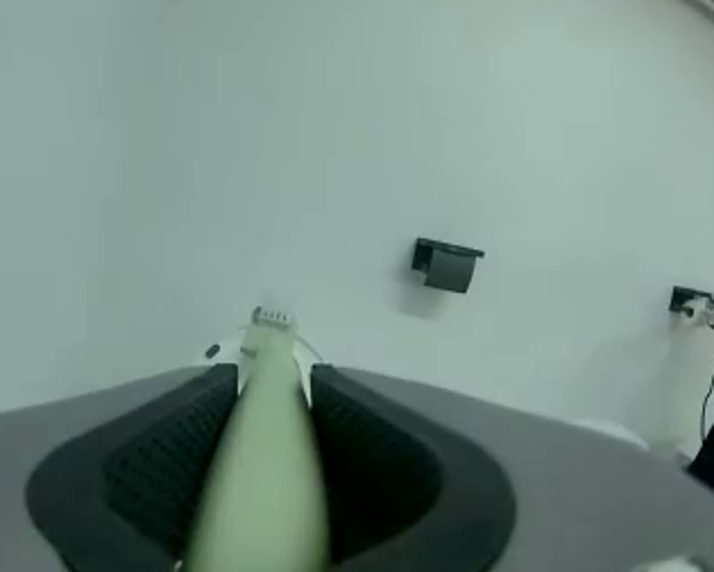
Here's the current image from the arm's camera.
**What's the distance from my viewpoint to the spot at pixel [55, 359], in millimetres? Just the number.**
821

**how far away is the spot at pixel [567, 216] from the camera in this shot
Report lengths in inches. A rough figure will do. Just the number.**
42

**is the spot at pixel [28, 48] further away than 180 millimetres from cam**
yes

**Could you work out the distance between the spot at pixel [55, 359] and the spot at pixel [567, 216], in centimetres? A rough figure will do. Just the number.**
168

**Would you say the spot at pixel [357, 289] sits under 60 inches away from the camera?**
yes

